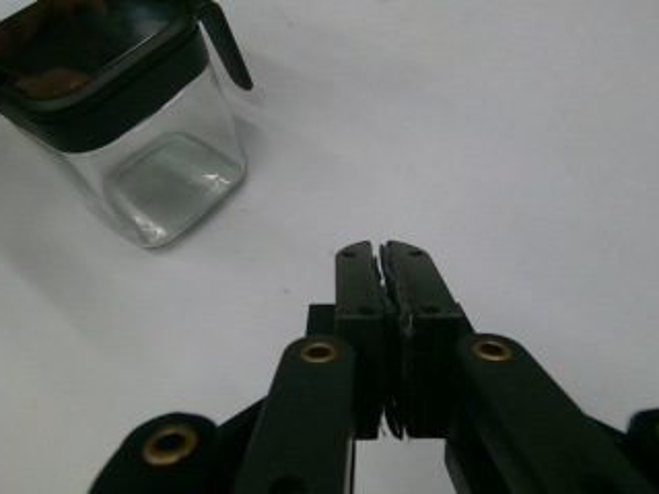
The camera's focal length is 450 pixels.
The estimated depth of the point at 165,320 from the camera is 19.5 centimetres.
The range from the camera to the point at 17,79 is 15.7 centimetres.
Of the pair the point at 538,198 and the point at 517,435, the one farther out is the point at 538,198.
Along the camera's viewing axis, the point at 5,122 is 28.6 centimetres out.
The distance separating the point at 338,163 and the point at 17,79 is roughly 13.9 centimetres.
